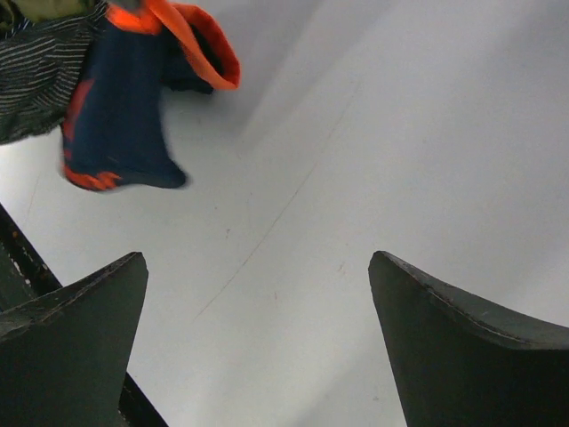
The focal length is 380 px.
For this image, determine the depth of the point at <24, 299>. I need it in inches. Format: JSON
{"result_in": 16.9}
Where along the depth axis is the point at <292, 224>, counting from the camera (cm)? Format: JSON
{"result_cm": 33.0}
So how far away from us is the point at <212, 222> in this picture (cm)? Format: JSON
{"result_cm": 35.4}
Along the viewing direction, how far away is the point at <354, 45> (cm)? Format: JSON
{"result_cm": 31.8}
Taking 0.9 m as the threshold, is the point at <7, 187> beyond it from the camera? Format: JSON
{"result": false}
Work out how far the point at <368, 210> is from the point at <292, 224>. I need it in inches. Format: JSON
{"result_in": 2.6}
